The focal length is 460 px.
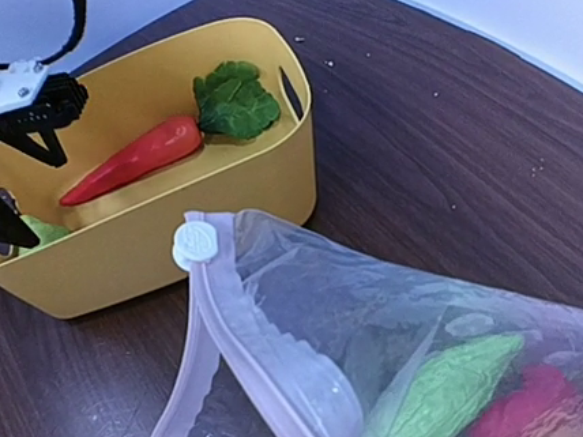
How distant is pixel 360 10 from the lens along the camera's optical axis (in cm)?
60.8

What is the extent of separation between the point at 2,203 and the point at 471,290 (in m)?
0.351

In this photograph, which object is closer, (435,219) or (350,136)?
(435,219)

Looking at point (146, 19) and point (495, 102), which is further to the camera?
point (146, 19)

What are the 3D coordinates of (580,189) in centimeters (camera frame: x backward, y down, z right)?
(-36.3, -3.0, 26.2)

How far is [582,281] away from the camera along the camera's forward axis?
0.314 m

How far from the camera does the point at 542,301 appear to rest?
0.303 meters

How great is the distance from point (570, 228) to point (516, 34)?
29.0 cm

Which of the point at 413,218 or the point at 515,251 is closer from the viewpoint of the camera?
the point at 515,251

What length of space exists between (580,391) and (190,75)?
17.17 inches

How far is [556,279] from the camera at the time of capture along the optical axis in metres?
0.320

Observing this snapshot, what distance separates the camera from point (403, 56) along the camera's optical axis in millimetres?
521

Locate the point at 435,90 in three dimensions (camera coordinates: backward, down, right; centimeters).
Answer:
(-47.5, -14.1, 15.4)

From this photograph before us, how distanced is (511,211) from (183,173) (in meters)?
0.318

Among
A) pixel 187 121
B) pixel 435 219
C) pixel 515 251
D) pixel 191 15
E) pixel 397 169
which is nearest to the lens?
pixel 515 251

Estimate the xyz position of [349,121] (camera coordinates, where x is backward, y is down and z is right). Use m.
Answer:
(-0.469, -0.100, 0.059)

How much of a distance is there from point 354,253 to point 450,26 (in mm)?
369

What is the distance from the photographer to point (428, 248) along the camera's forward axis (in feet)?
1.188

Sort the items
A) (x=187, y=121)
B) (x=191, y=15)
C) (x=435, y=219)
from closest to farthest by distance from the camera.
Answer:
(x=435, y=219) < (x=187, y=121) < (x=191, y=15)

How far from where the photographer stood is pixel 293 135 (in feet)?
0.988

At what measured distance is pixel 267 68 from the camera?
43.7cm

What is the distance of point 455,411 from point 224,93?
1.200 ft

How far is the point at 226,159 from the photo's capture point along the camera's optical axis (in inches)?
18.32
